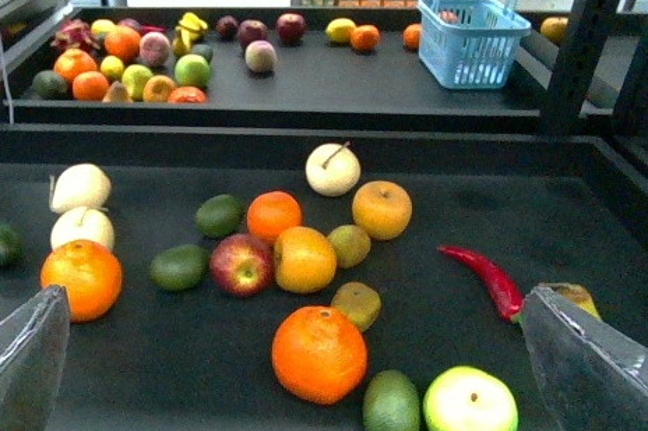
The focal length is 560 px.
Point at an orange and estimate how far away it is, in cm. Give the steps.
Pixel: (319, 350)
Endpoints: (284, 321), (352, 389)
Apparent size = √((352 − 284)² + (389 − 321)²) = 96 px
True size ≈ 9.4 cm
Distance = focal length × true size ÷ apparent size = 560 × 9.4 ÷ 96 = 54.8 cm
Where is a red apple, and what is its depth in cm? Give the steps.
Pixel: (240, 262)
Endpoints: (210, 265), (273, 265)
Apparent size = 273 − 210 = 63 px
True size ≈ 7.8 cm
Distance = focal length × true size ÷ apparent size = 560 × 7.8 ÷ 63 = 69.3 cm
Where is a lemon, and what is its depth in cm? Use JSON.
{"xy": [340, 29], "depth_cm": 158.2}
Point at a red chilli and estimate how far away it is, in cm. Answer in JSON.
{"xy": [504, 293], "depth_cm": 67.8}
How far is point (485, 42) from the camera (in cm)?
126.4
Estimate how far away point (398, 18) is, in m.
1.693
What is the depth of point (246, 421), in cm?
55.7
